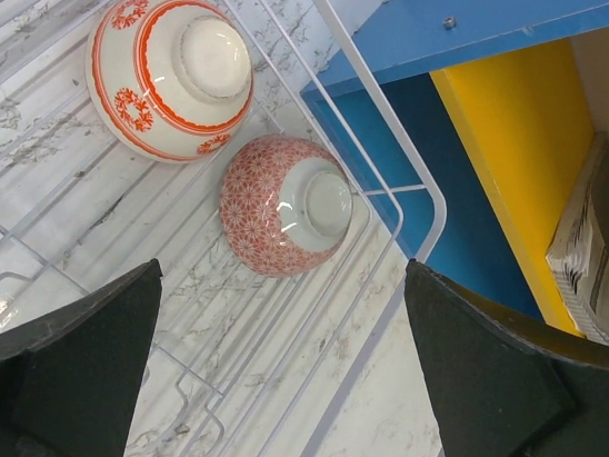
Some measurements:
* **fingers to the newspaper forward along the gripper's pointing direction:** 15.1 centimetres.
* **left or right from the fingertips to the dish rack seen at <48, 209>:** Left.
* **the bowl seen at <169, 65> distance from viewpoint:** 24.7 centimetres.
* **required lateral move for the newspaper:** Right.
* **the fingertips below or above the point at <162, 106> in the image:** Below.
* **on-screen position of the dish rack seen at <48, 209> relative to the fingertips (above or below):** Above.
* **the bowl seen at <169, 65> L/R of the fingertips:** Left.
